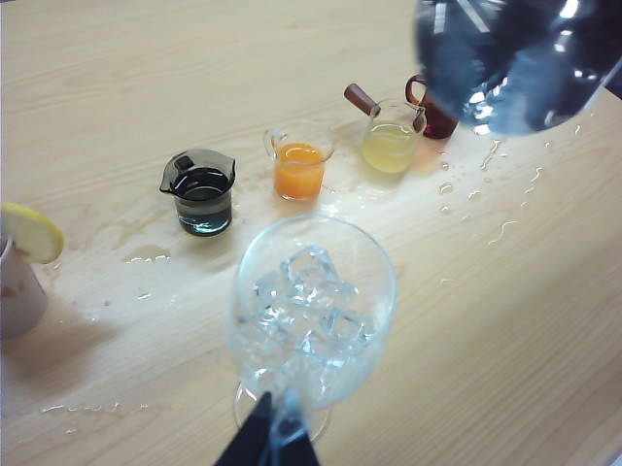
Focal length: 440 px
| the point at column 318, row 410 camera depth | 33.8 cm |
| lens-to-point at column 241, row 135 distance | 49.5 cm |
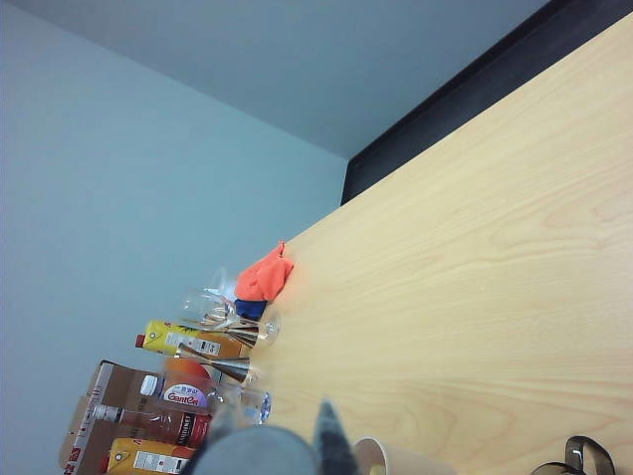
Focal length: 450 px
| the point at column 220, row 136 camera depth | 227.2 cm |
| lens-to-point at column 574, row 152 distance | 43.4 cm |
